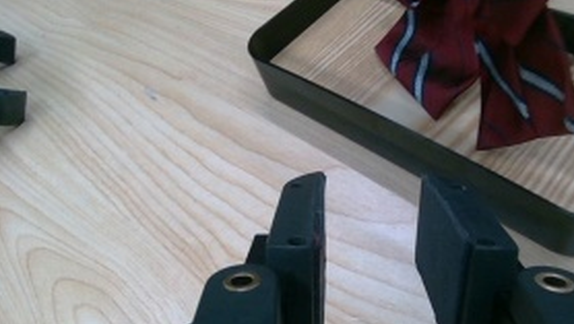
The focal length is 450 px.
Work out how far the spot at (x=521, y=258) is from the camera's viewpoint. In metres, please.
0.16 m from the camera.
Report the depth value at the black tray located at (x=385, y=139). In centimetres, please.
Estimated at 20 cm.
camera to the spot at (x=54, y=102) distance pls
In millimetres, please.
Approximately 325 mm.
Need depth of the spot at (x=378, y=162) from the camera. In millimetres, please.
The camera is 214 mm from the spot at (x=378, y=162).
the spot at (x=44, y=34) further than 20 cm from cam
Yes
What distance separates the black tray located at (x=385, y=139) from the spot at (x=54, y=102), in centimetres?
roughly 24 cm
